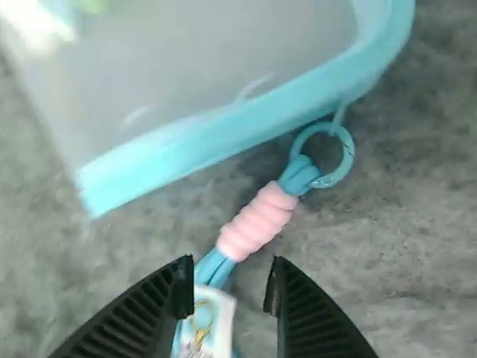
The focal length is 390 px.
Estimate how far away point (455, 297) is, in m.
0.15
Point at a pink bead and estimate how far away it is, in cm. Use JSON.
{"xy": [263, 218], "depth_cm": 15.2}
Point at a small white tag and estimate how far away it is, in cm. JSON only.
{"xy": [206, 333], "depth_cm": 16.5}
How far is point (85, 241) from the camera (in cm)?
18.0
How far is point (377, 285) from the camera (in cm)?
15.9
